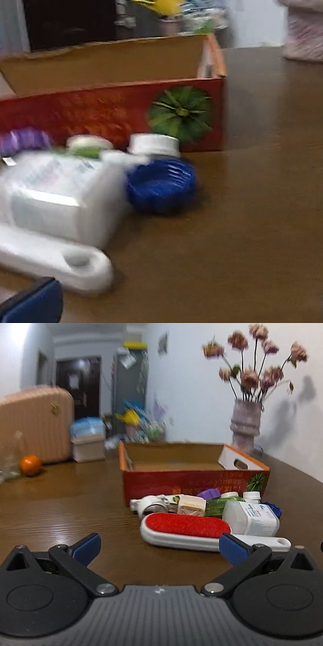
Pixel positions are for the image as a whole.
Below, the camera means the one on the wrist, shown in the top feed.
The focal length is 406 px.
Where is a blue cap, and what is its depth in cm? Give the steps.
Position in the image: (162, 180)
Endpoints: (125, 190), (197, 184)
Size in pixels = √((197 - 125)² + (190 - 184)²) = 72 px
Physical size ≈ 5.1 cm
Distance from the camera = focal length × physical size / size in pixels = 406 × 5.1 / 72 = 28.8 cm
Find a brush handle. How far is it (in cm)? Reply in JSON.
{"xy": [81, 267], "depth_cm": 22.4}
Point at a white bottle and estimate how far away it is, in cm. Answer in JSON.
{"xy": [65, 196], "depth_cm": 24.1}
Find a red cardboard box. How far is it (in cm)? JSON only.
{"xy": [86, 115], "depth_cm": 34.5}
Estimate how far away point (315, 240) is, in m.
0.257
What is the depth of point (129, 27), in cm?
383.2
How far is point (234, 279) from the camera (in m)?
0.232
